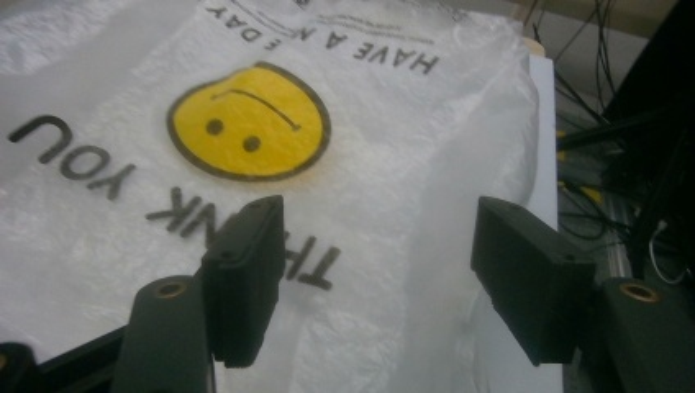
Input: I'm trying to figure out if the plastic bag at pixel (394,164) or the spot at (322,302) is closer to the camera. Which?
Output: the spot at (322,302)
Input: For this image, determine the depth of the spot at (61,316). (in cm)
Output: 17.3 centimetres
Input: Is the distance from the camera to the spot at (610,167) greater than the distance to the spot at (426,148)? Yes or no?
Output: yes
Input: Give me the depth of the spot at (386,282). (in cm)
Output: 20.2 centimetres
